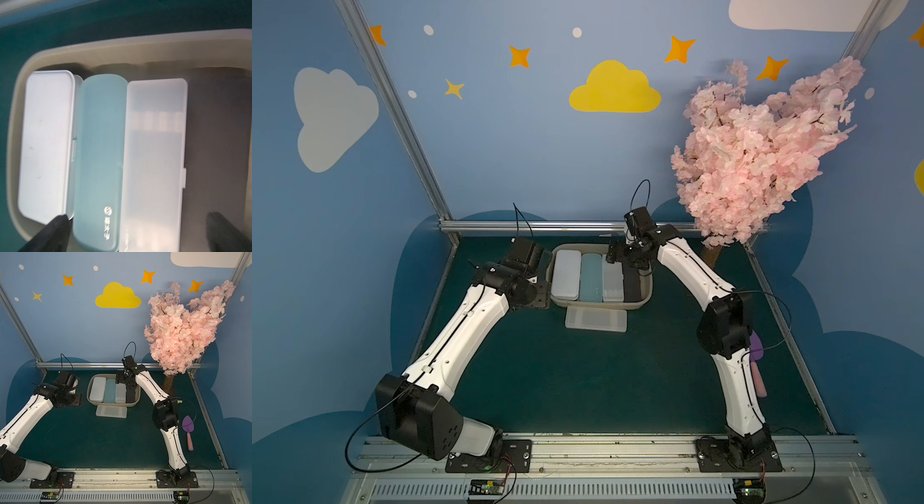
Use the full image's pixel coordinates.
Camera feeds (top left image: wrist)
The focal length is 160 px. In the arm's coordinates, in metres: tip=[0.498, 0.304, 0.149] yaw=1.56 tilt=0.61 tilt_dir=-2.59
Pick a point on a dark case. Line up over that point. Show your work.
Dark case: at (219, 148)
Where the gripper would land: (165, 192)
Error right in the picture: about 0.055 m
Error up in the picture: about 0.045 m
Picture right, in the arm's axes = (cos(yaw), sin(yaw)) = (cos(1.56), sin(1.56)) = (0.011, 1.000)
Picture up, in the arm's axes = (-sin(yaw), cos(yaw)) = (-1.000, 0.011)
Move = error right * picture right + error up * picture up = 0.055 * (0.011, 1.000) + 0.045 * (-1.000, 0.011) = (-0.044, 0.055) m
Target = tip + move = (0.498, 0.304) + (-0.044, 0.055) = (0.454, 0.359) m
Length of the move = sqrt((-0.044)^2 + 0.055^2) = 0.070 m
Already lined up (within 0.02 m)? 0.070 >= 0.02, so no
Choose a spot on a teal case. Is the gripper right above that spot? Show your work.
Teal case: at (101, 148)
Where the gripper would land: (165, 192)
Error right in the picture: about -0.080 m
Error up in the picture: about 0.043 m
Picture right, in the arm's axes = (cos(yaw), sin(yaw)) = (cos(1.56), sin(1.56)) = (0.011, 1.000)
Picture up, in the arm's axes = (-sin(yaw), cos(yaw)) = (-1.000, 0.011)
Move = error right * picture right + error up * picture up = -0.080 * (0.011, 1.000) + 0.043 * (-1.000, 0.011) = (-0.044, -0.080) m
Target = tip + move = (0.498, 0.304) + (-0.044, -0.080) = (0.454, 0.224) m
Length of the move = sqrt((-0.044)^2 + (-0.080)^2) = 0.091 m
Lined up (within 0.02 m)? 0.091 >= 0.02, so no
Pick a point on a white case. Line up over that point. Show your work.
White case: at (47, 143)
Where the gripper would land: (165, 192)
Error right in the picture: about -0.158 m
Error up in the picture: about 0.049 m
Picture right, in the arm's axes = (cos(yaw), sin(yaw)) = (cos(1.56), sin(1.56)) = (0.011, 1.000)
Picture up, in the arm's axes = (-sin(yaw), cos(yaw)) = (-1.000, 0.011)
Move = error right * picture right + error up * picture up = -0.158 * (0.011, 1.000) + 0.049 * (-1.000, 0.011) = (-0.051, -0.157) m
Target = tip + move = (0.498, 0.304) + (-0.051, -0.157) = (0.447, 0.147) m
Length of the move = sqrt((-0.051)^2 + (-0.157)^2) = 0.165 m
Already lined up (within 0.02 m)? 0.165 >= 0.02, so no
